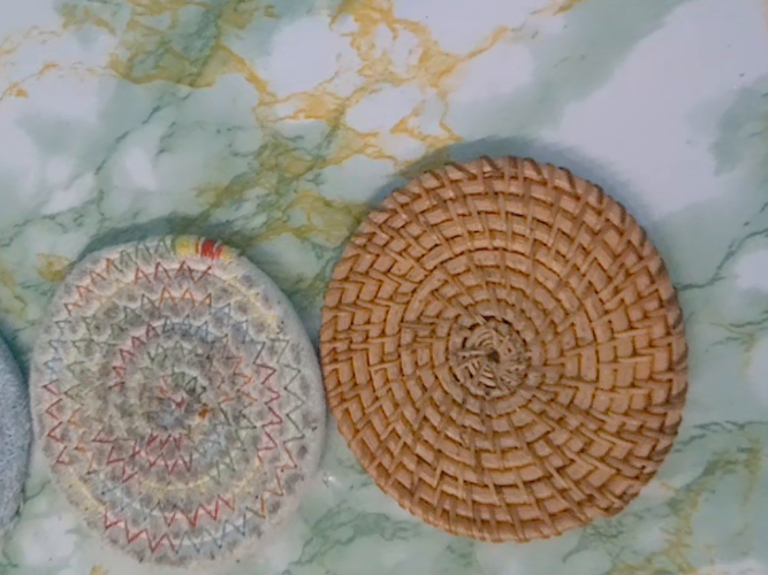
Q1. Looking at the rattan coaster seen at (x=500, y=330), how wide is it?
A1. Looks like 10.2 centimetres.

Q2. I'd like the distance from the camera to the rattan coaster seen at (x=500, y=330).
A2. 22.7 centimetres.

